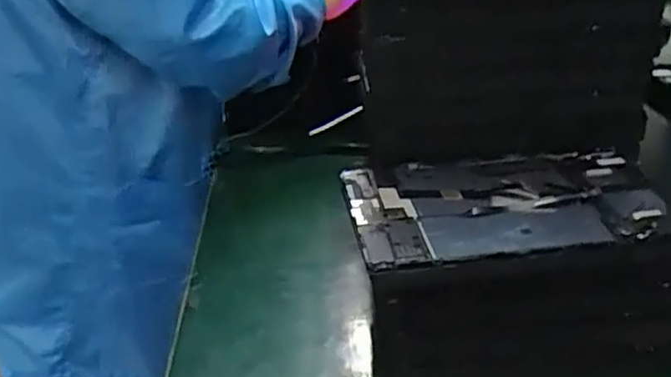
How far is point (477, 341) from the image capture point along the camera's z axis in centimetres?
49.8

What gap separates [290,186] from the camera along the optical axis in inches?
33.46

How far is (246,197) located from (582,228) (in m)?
0.471

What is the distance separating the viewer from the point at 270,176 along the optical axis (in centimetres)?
87.4

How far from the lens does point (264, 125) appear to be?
0.900 m

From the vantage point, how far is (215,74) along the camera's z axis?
797mm

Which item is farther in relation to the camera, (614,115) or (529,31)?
(614,115)

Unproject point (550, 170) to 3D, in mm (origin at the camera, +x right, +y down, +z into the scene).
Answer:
(174, -15, 540)

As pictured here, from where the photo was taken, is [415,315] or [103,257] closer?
[415,315]

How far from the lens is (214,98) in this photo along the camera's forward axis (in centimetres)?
83.5

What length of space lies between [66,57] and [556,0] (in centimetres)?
58.6

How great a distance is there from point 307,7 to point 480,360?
56.0 centimetres

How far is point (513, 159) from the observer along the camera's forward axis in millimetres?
560

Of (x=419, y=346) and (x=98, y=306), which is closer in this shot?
(x=419, y=346)

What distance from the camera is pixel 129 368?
968 millimetres

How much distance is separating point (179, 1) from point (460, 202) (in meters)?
0.412

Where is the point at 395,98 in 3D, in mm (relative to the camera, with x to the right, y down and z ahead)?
(70, -104, 770)

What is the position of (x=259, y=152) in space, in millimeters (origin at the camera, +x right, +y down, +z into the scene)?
(-108, -51, 943)

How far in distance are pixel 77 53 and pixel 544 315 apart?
0.633 metres

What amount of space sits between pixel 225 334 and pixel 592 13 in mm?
413

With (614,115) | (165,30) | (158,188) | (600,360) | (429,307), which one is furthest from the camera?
(158,188)

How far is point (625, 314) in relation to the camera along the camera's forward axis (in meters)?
0.495

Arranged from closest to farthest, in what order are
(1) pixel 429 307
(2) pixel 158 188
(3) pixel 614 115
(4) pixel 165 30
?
(1) pixel 429 307 < (3) pixel 614 115 < (4) pixel 165 30 < (2) pixel 158 188
